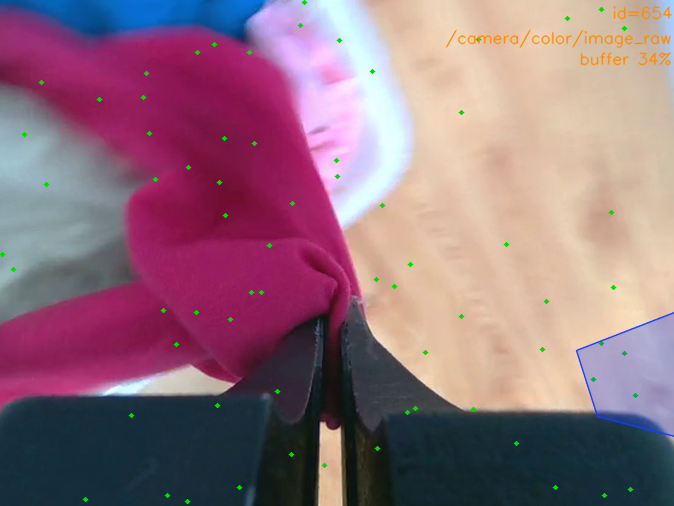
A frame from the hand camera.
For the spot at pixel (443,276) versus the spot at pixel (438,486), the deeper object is the spot at pixel (443,276).
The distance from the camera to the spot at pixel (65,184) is 201 mm.
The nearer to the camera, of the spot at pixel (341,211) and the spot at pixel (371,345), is the spot at pixel (371,345).
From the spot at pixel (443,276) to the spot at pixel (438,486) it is 424 mm.
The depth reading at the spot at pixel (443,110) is 399 mm.
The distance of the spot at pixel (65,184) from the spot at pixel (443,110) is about 302 mm.
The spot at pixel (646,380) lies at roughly 622 mm from the camera.
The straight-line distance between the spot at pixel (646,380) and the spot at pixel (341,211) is 577 mm.
